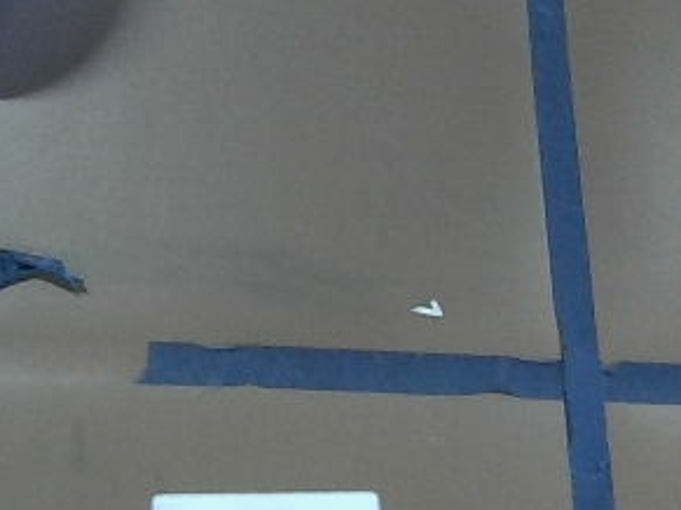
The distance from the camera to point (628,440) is 0.27 m.
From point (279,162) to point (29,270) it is 0.07 m.
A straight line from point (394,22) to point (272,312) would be 0.09 m long.
